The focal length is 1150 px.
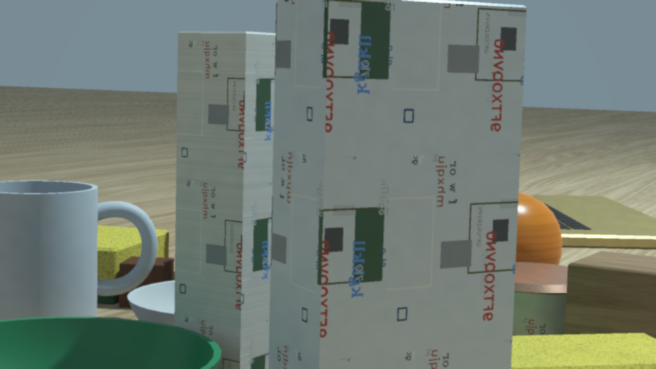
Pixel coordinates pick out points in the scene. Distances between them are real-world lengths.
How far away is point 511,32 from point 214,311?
175 mm

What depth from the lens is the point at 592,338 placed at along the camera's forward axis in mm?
515

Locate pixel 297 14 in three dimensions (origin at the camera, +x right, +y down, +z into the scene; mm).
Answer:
(-11, -61, 414)

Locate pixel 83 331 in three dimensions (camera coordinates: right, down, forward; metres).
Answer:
(-0.110, 0.066, 0.517)

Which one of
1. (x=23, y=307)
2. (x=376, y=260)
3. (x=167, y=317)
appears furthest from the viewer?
(x=23, y=307)

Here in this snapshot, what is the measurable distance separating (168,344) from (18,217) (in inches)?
7.38

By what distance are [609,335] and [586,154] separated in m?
1.778

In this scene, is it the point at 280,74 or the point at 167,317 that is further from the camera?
the point at 167,317

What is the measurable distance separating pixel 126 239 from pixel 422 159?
40.4 centimetres

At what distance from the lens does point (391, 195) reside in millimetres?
413

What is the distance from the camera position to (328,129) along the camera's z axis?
0.398 m

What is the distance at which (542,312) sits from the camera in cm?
66.5

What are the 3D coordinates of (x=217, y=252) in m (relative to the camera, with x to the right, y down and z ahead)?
(-0.048, 0.029, 0.492)

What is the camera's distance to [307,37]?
0.408m

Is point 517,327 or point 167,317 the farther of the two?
point 517,327

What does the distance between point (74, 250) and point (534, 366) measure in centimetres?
30.9

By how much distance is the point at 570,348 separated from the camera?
495mm

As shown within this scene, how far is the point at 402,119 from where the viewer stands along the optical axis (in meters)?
0.412

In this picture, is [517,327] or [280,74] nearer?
[280,74]

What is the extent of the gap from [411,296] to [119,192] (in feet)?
3.286

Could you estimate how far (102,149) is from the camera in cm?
204.6

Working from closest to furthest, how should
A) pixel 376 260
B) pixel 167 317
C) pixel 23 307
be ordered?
pixel 376 260 → pixel 167 317 → pixel 23 307

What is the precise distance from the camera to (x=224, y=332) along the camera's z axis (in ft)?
1.617
